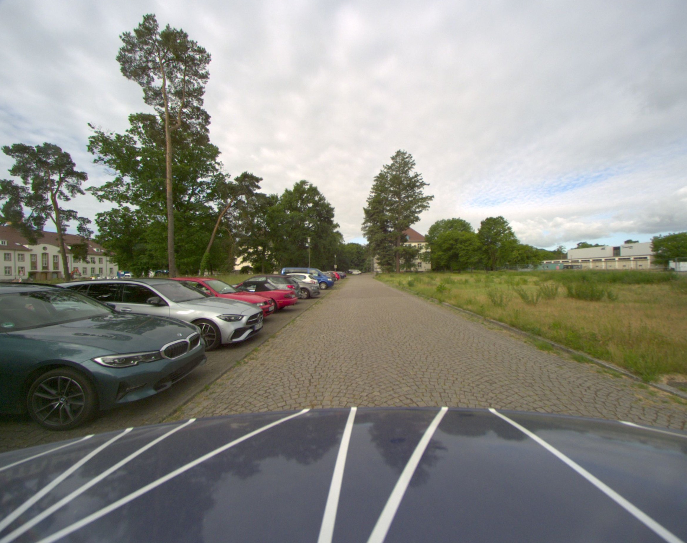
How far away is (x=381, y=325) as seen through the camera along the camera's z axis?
7687 mm

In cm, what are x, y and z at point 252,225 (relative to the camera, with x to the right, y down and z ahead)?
(-1571, -800, 4790)

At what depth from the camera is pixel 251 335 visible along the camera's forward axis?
5840 mm

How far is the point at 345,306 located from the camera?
12565 mm

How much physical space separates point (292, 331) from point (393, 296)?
31.1 feet

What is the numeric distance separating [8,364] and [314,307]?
421 inches

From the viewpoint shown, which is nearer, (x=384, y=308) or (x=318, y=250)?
(x=384, y=308)

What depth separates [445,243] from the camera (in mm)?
66156

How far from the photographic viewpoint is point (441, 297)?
531 inches

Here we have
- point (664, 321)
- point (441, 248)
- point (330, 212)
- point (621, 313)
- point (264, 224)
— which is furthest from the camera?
point (330, 212)

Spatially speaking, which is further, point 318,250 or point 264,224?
point 318,250

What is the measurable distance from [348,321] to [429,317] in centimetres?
271

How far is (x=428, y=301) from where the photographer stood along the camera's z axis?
1380cm

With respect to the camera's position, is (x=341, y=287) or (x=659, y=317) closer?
(x=659, y=317)

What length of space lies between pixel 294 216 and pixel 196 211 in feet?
82.3

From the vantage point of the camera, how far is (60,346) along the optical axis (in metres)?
3.17

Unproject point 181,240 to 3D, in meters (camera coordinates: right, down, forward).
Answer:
(-27.27, -5.32, 47.12)

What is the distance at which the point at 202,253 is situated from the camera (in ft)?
156

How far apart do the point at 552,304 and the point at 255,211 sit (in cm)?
4739

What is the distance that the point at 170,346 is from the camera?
12.2 ft

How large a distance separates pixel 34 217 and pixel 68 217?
13.1 feet

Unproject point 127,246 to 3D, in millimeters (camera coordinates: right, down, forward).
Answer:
(-48653, -5592, 63362)

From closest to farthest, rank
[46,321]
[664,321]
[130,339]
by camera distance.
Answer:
[130,339]
[46,321]
[664,321]
